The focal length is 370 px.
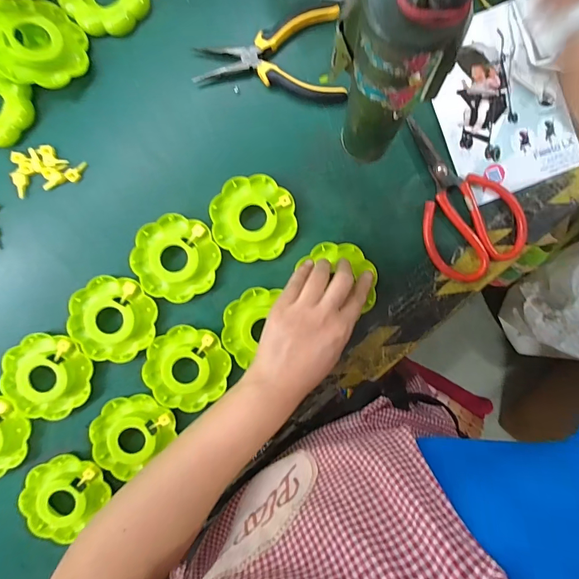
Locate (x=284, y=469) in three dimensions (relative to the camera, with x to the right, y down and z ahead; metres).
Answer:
(-0.003, 0.153, 0.330)

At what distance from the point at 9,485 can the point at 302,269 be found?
0.367m

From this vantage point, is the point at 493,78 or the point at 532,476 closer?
the point at 532,476

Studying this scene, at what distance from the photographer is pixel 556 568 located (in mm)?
175

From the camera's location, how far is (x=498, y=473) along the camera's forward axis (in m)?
0.230

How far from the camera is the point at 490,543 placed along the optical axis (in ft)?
0.645

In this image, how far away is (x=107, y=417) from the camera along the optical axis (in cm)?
39.8

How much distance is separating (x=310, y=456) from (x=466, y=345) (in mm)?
930

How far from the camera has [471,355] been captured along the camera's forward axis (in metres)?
1.091

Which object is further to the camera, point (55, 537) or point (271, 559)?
point (55, 537)

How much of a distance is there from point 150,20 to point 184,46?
0.043 meters

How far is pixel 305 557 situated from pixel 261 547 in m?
0.037

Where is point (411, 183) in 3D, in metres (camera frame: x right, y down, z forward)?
(0.132, -0.114, 0.378)

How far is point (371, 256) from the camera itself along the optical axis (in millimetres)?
388

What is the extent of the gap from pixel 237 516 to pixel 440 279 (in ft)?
0.975

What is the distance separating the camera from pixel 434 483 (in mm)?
237

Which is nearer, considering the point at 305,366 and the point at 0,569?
the point at 305,366

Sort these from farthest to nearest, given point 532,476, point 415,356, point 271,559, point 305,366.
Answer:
point 415,356
point 305,366
point 271,559
point 532,476

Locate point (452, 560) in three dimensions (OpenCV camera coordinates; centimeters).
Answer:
(8.5, 13.9, 19.6)

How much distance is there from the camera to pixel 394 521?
231mm

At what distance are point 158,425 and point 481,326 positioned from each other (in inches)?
39.22

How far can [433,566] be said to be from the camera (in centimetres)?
20.2

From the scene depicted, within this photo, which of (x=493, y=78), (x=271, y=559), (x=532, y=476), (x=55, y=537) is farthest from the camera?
(x=55, y=537)
